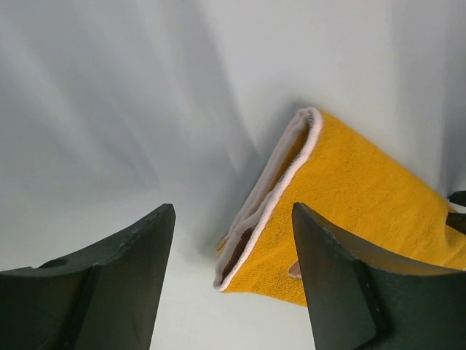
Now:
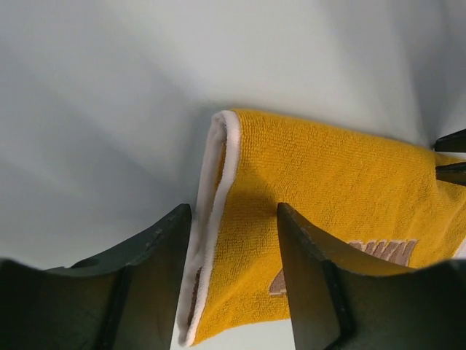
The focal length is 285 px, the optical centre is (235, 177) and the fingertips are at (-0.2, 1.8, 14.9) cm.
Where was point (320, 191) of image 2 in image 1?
[355, 197]
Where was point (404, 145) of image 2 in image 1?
[427, 186]
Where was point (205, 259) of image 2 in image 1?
[261, 218]
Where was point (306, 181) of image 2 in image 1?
[349, 185]
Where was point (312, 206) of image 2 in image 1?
[345, 208]
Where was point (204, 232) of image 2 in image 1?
[264, 198]
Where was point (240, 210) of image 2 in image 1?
[299, 188]
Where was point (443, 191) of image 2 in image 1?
[445, 234]
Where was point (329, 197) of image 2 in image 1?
[359, 206]
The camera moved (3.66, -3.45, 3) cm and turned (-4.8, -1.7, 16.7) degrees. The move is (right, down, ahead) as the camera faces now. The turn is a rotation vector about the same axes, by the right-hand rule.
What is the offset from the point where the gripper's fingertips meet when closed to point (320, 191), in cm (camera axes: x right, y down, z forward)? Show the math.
Match in image 1: (355, 197)
Lens distortion: small
With the camera's turn undone = (355, 197) rotated by (4.8, 1.7, -16.7) degrees = (363, 136)
Shift in y = 136 - 191 = -55 px
Pixels from centre = 136 - 177 = -41 px
Depth = (focal length × move down - pixels from centre × move ahead) / shift = (285 × (-3.45) - (-41) × 3) / (-55) = (-983.25 - (-123)) / (-55) = -860.25 / (-55) = 15.6 cm
Right of the camera = (x - centre x) × depth / focal length = (320 - 235) × 15.6 / 285 = 4.7 cm
Down from the camera = (y - centre y) × depth / focal length = (191 - 177) × 15.6 / 285 = 0.8 cm
From the fingertips = (right, down, depth) - fingertips = (4.7, 0.8, 15.6) - (-0.2, 1.8, 14.9) = (4.9, -1.0, 0.7) cm
Between the fingers? maybe
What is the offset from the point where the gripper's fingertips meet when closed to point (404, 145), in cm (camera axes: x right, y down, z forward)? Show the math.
Match in image 1: (427, 186)
Lens distortion: small
With the camera's turn undone = (427, 186) rotated by (4.8, 1.7, -16.7) degrees = (432, 104)
Shift in y = 104 - 145 = -41 px
Pixels from centre = 104 - 177 = -73 px
Depth = (focal length × move down - pixels from centre × move ahead) / shift = (285 × (-3.45) - (-73) × 3) / (-41) = (-983.25 - (-219)) / (-41) = -764.25 / (-41) = 18.6 cm
Right of the camera = (x - centre x) × depth / focal length = (404 - 235) × 18.6 / 285 = 11.0 cm
Down from the camera = (y - centre y) × depth / focal length = (145 - 177) × 18.6 / 285 = -2.1 cm
From the fingertips = (right, down, depth) - fingertips = (11.0, -2.1, 18.6) - (-0.2, 1.8, 14.9) = (11.2, -3.9, 3.7) cm
Between the fingers? no
